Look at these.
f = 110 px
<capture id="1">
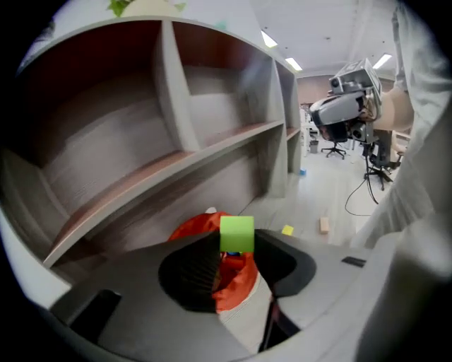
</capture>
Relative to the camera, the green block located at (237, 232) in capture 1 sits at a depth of 9.1 centimeters.
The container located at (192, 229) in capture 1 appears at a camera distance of 22.0 centimeters.
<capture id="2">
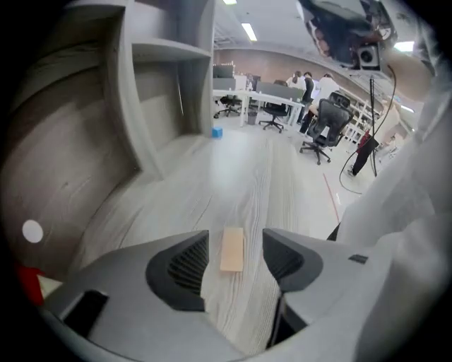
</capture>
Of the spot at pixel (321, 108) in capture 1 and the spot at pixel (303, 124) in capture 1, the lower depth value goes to the spot at pixel (321, 108) in capture 1.
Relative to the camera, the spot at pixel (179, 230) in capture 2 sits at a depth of 15.0 centimeters.
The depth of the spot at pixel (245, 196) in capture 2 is 20.5 centimeters.
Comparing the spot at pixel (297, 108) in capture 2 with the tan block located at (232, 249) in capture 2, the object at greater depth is the spot at pixel (297, 108) in capture 2.
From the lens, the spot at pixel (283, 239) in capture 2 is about 8.0 centimeters away.
